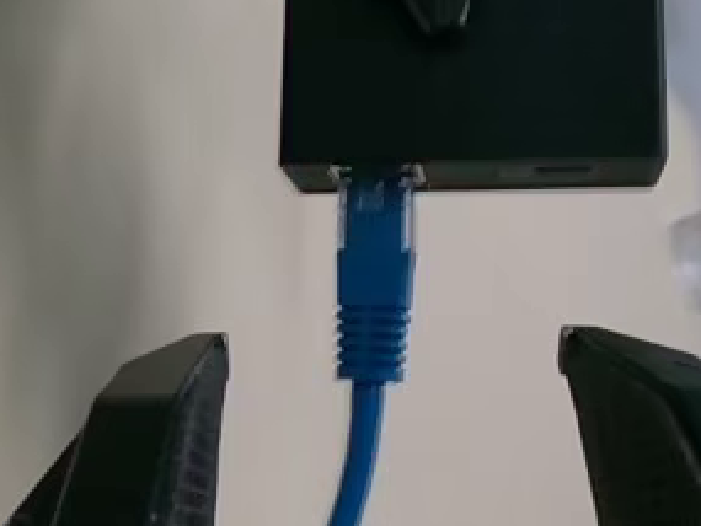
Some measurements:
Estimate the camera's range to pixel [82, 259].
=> 0.228 meters
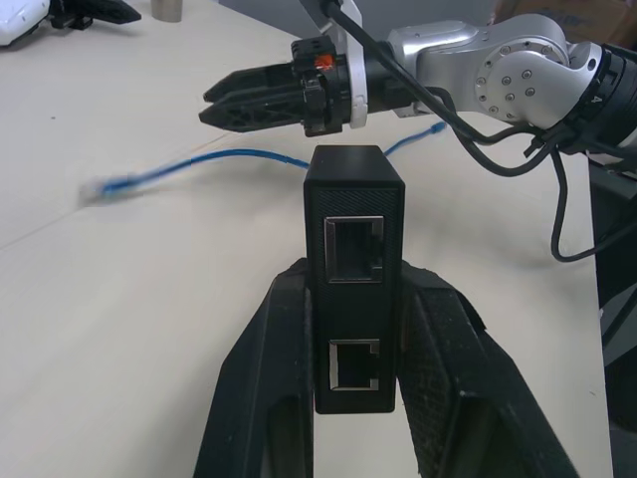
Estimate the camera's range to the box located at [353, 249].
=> 0.078 meters
